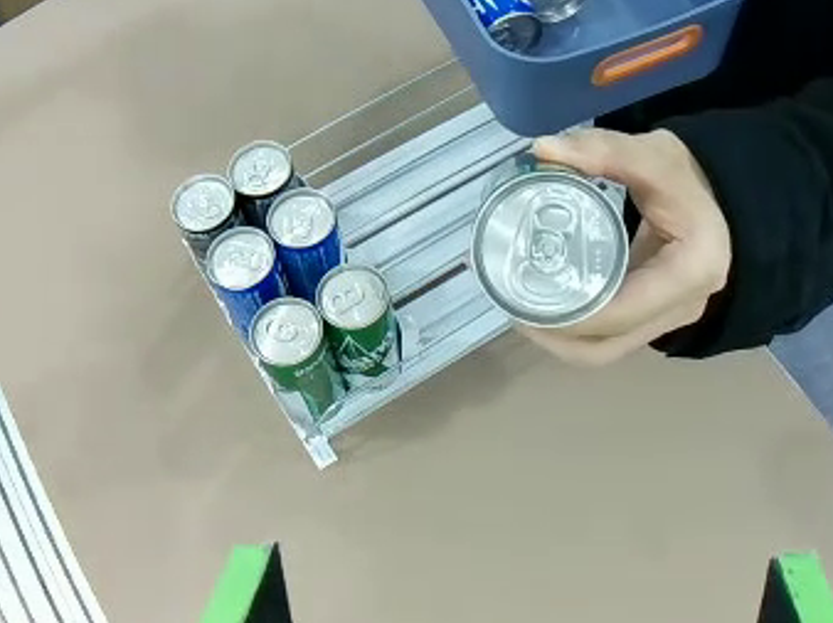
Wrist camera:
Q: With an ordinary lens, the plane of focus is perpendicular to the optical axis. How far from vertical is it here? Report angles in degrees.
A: 64
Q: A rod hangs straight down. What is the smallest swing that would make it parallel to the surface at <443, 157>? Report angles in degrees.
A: 89
